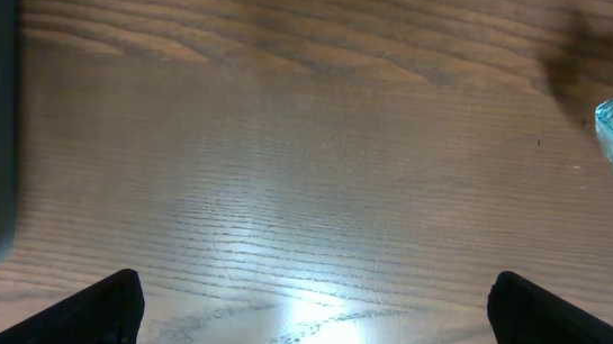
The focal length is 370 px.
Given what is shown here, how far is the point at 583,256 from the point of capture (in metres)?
0.295

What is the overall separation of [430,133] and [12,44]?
0.303m

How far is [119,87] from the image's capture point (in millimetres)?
265

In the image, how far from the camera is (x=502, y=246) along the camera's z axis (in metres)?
0.292

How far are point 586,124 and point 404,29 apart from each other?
6.41 inches

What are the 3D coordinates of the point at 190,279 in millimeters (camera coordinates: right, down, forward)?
(-90, 84, 290)

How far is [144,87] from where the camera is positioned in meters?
0.265

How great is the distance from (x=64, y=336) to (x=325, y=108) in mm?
223

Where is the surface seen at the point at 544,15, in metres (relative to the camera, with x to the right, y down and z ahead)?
(0.178, -0.117, 0.264)

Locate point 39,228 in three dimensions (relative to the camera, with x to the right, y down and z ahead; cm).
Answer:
(-20.2, 4.3, 28.0)

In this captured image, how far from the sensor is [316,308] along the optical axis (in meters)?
0.296

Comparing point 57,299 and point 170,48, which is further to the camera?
point 57,299

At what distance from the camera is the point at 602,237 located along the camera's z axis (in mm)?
293

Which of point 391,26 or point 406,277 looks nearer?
point 391,26

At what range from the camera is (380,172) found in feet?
0.918

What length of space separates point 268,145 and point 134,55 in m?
0.115

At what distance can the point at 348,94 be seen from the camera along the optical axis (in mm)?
270

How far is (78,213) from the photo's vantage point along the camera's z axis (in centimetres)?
27.9

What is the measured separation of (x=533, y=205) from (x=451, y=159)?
79mm

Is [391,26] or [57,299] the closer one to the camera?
[391,26]

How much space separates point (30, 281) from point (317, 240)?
0.736ft
